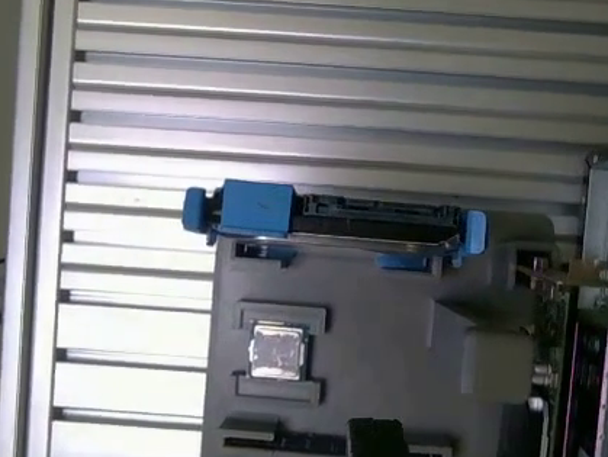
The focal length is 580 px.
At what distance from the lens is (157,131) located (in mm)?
385

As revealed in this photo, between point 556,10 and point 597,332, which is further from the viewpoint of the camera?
point 556,10

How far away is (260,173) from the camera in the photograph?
14.93 inches

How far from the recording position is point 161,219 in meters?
0.382

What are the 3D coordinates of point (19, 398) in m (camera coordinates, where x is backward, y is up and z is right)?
(-0.381, -0.113, -0.188)

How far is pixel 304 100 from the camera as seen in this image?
1.245ft

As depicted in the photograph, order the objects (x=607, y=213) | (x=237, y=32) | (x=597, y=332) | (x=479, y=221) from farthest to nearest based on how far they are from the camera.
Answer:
(x=237, y=32)
(x=607, y=213)
(x=597, y=332)
(x=479, y=221)

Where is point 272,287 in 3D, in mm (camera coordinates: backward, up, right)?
(-367, -38, -20)

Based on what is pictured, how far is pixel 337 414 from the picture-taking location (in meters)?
0.362

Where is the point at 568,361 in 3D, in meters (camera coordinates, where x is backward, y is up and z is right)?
(-0.357, -0.086, 0.171)

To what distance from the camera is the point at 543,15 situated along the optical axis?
0.371 m

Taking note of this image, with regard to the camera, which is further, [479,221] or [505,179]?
[505,179]

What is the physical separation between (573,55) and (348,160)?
162 millimetres

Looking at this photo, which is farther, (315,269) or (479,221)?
(315,269)

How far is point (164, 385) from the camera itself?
37.8cm

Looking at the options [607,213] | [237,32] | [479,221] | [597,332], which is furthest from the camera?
[237,32]

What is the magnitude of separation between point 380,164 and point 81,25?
217 mm

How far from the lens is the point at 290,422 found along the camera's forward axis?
36.3 cm

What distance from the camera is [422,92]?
0.375 meters

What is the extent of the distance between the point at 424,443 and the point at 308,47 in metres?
0.263

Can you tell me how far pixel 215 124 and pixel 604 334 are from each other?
0.887ft

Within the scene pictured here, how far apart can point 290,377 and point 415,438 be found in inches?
3.53

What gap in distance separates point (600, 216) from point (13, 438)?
40.8 cm
